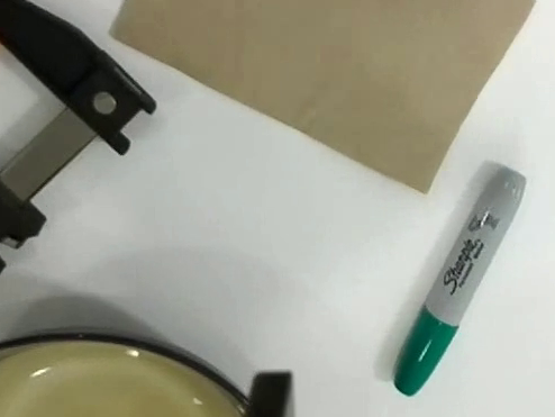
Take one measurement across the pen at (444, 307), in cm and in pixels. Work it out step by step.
Actual span: about 13.3 cm
Edge pixels: (402, 393), (512, 170)
Span in the image = sqrt((512 - 402)^2 + (393 - 170)^2) = 249 px
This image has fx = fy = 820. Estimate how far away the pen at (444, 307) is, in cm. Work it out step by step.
Distance = focal length * actual span / span in the image = 820 * 13.3 / 249 = 43.8 cm
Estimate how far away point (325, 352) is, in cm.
45.9
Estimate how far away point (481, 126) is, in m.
0.408
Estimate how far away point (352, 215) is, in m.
0.423
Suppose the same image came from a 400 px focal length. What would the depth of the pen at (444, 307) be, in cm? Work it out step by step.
Distance = focal length * actual span / span in the image = 400 * 13.3 / 249 = 21.4 cm
